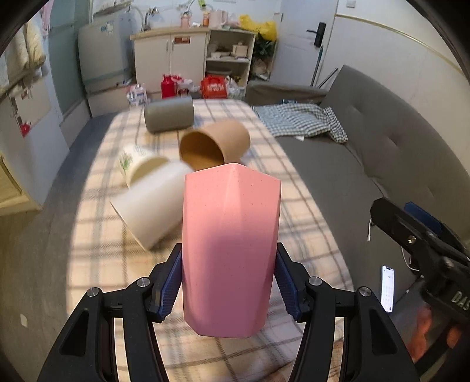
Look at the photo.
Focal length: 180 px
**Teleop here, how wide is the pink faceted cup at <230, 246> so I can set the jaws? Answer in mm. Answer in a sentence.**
In reality, the pink faceted cup at <230, 246> is 52 millimetres wide.

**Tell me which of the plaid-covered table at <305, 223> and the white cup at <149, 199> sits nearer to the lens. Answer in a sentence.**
Weighing the plaid-covered table at <305, 223> against the white cup at <149, 199> for camera distance, the nearer is the white cup.

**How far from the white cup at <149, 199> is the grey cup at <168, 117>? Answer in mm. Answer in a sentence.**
The straight-line distance between the grey cup at <168, 117> and the white cup at <149, 199> is 230 millimetres.

